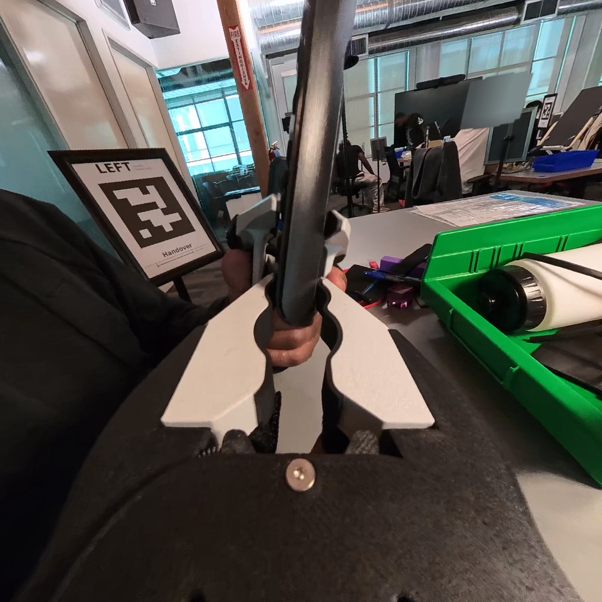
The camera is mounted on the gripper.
Query: nearer the camera? the surface at 68,15 or the white roll at 570,293
A) the white roll at 570,293
B) the surface at 68,15
Result: A
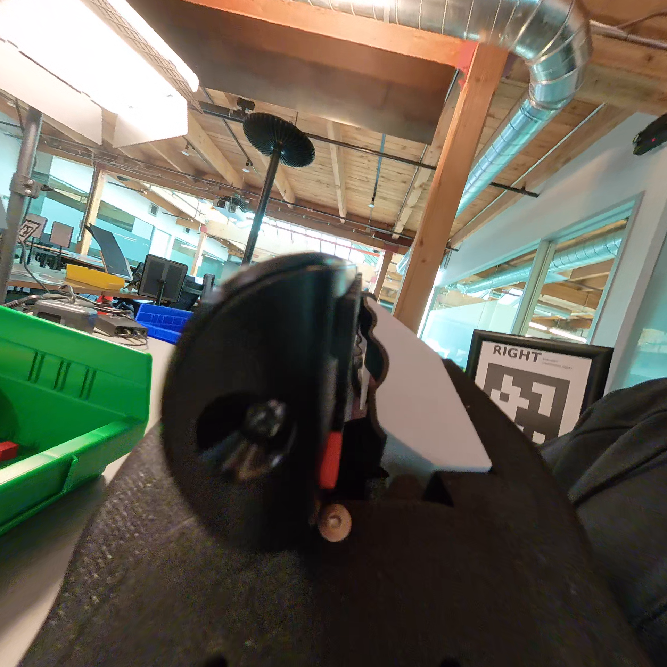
Query: nearer the camera? the red button at 330,461 or the green bin at 72,389
A) the red button
B) the green bin
Result: A
